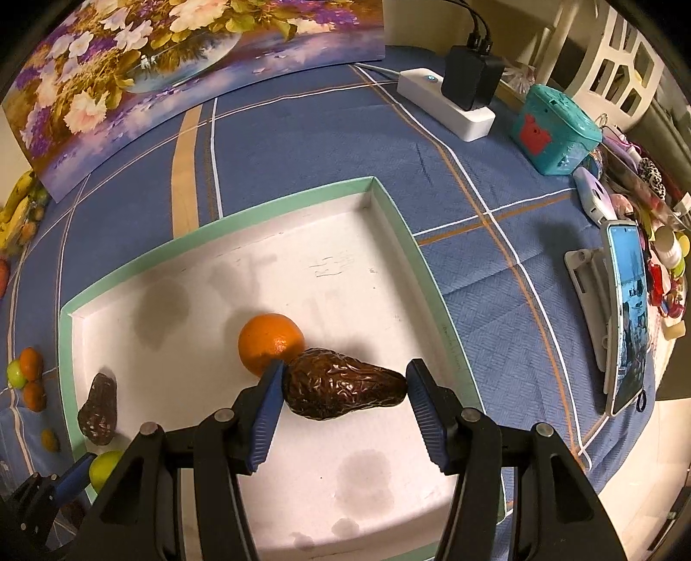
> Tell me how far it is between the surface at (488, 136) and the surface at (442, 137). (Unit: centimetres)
6.2 centimeters
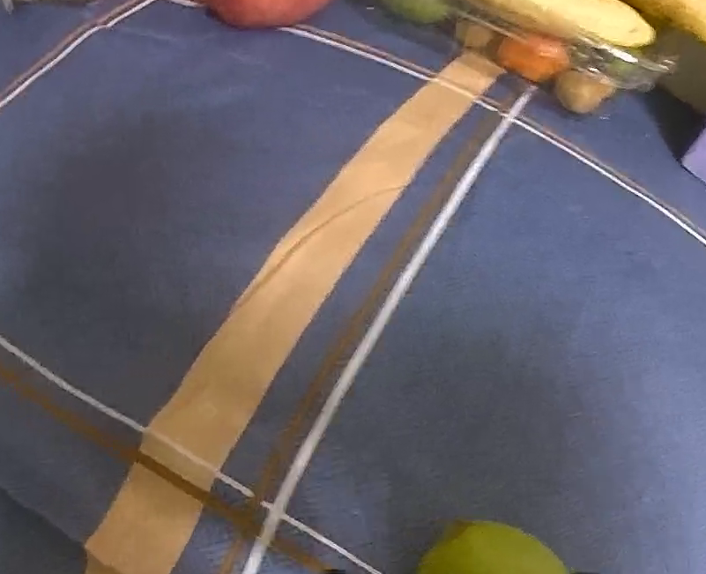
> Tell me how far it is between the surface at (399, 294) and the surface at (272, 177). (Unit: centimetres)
7.2 centimeters
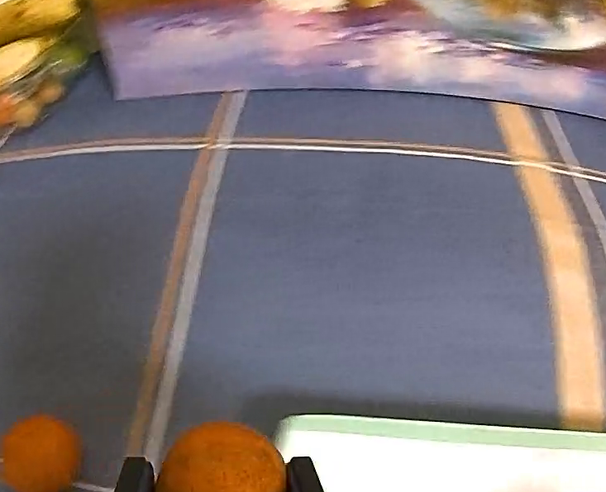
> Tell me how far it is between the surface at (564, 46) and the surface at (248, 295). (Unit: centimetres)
29.3 centimeters
